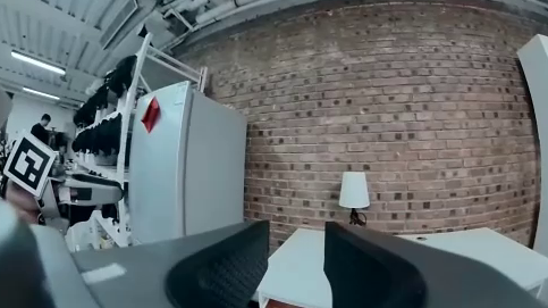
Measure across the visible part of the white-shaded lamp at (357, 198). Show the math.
Real size ≈ 14.2 cm
Endpoints: (339, 198), (368, 198)
Size in pixels = 368 − 339 = 29 px
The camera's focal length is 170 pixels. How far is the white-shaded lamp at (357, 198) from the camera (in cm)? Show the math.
Distance from the camera = focal length × real size / size in pixels = 170 × 14.2 / 29 = 83.2 cm
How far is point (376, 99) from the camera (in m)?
0.993
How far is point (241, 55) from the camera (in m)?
1.397
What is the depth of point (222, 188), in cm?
92.5
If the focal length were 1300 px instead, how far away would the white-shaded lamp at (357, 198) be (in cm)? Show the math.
Distance from the camera = focal length × real size / size in pixels = 1300 × 14.2 / 29 = 636.6 cm
